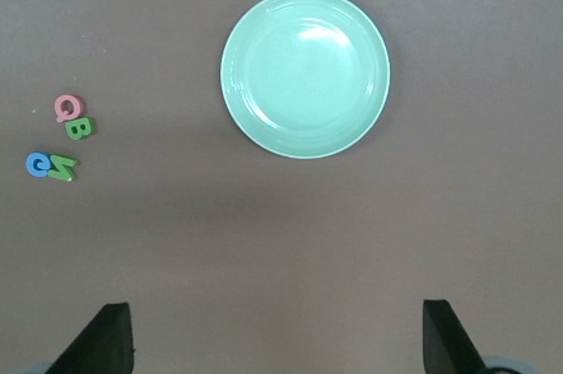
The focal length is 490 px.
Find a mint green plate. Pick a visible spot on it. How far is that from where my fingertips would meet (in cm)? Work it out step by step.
Where the fingertips would meet: at (277, 309), depth ≈ 16.4 cm
Mint green plate: at (305, 74), depth ≈ 59.9 cm
Forward = object depth − fingertip depth = 59.9 − 16.4 = 43.5 cm
Right of the fingertips ≈ 0.5 cm
Down from the fingertips ≈ -12.8 cm
Distance = √(forward² + right² + down²) = √(43.5² + 0.5² + (-12.8)²) = 45.3 cm
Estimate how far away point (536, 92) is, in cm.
59.7
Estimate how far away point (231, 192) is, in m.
0.628
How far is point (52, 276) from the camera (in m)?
0.652
